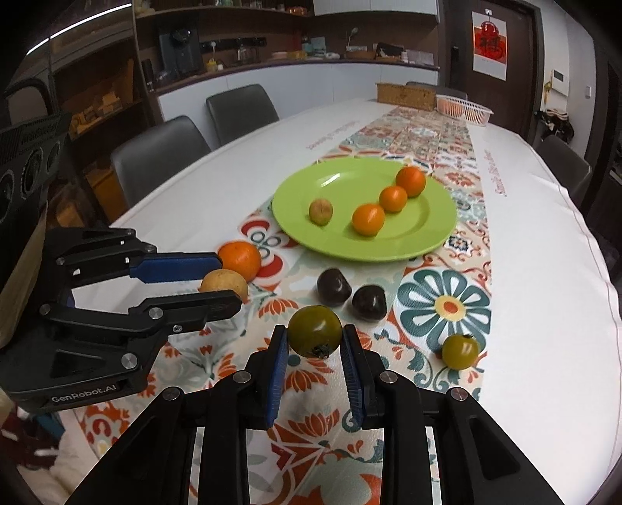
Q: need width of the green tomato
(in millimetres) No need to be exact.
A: I'd estimate 27 millimetres.
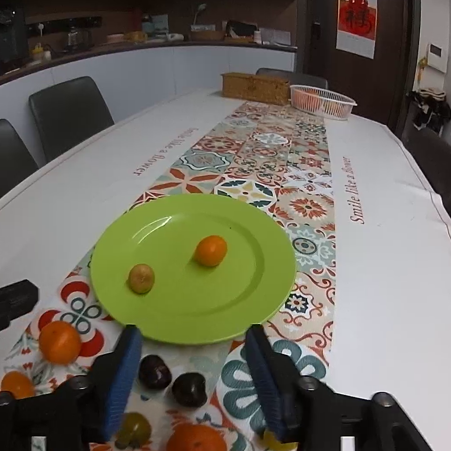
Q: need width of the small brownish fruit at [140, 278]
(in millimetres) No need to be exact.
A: I'd estimate 27 millimetres.
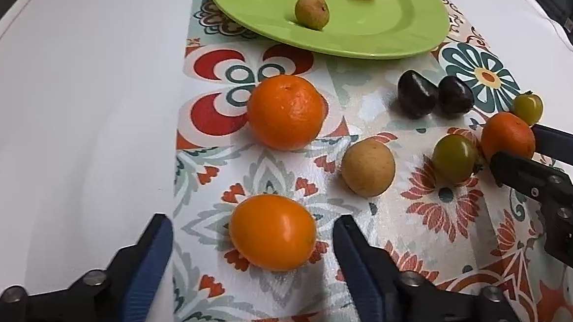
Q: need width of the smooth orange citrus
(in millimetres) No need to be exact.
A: I'd estimate 37 millimetres.
